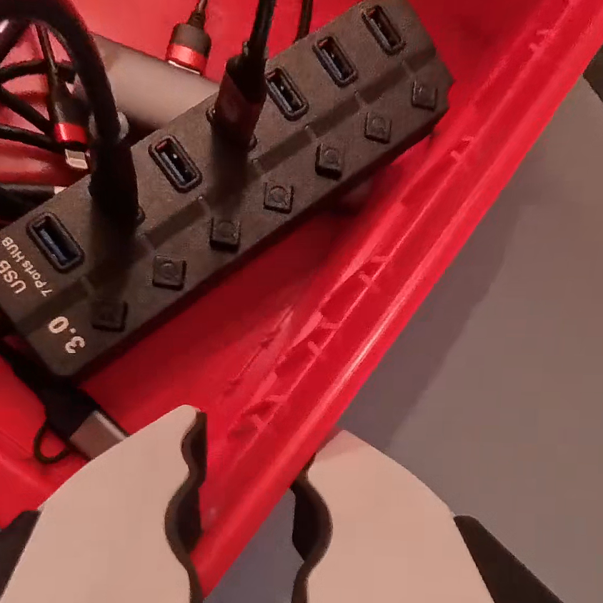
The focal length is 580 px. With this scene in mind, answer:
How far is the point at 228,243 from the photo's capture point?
182 millimetres

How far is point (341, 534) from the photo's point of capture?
8.5cm

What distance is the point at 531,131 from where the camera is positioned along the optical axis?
0.511 ft

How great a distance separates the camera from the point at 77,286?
166mm

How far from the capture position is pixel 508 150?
0.494 ft

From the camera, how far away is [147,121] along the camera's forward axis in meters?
0.21

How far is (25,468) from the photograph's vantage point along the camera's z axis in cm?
13.2
